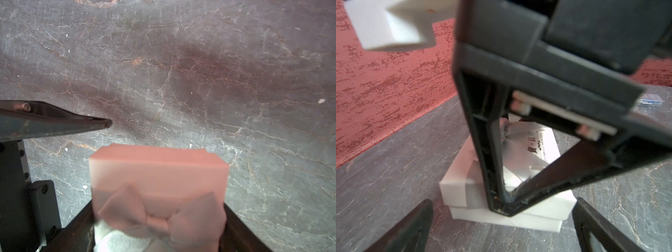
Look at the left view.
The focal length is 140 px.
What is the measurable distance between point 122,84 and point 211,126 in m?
0.17

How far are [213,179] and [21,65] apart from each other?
1.367ft

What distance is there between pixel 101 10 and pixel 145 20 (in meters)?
0.09

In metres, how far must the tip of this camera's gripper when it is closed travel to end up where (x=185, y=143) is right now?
0.15

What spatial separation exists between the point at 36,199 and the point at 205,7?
310 mm

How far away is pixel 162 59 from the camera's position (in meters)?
0.24

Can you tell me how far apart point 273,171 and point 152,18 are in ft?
0.96

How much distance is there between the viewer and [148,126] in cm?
24.4

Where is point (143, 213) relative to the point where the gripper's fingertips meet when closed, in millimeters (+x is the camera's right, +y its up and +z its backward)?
(-3, 7, 23)

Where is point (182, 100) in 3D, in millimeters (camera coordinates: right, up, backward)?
(22, 40, -236)

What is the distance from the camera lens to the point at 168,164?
0.243 feet

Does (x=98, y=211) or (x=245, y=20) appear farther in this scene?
(x=245, y=20)

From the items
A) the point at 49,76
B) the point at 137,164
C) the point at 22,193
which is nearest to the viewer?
the point at 137,164

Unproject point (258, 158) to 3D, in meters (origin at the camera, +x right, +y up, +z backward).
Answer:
(0.133, -0.044, -0.227)

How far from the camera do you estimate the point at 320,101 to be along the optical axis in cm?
21.5

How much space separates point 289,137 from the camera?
0.22m

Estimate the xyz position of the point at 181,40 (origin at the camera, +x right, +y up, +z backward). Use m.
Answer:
(0.022, 0.129, -0.231)

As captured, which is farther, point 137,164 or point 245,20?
point 245,20

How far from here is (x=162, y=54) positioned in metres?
0.23

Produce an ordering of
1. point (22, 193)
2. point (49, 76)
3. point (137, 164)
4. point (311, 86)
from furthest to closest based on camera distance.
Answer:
point (49, 76), point (311, 86), point (22, 193), point (137, 164)

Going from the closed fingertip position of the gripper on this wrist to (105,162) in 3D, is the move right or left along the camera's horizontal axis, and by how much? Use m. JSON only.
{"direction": "left", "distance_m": 0.023}

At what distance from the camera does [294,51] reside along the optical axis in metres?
0.21

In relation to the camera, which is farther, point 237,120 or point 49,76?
point 49,76

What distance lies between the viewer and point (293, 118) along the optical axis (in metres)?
0.22

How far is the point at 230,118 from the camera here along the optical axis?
9.01 inches

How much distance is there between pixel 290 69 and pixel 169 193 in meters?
0.25

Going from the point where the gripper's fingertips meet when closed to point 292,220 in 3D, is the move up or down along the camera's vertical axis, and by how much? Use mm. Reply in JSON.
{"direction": "down", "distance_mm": 78}
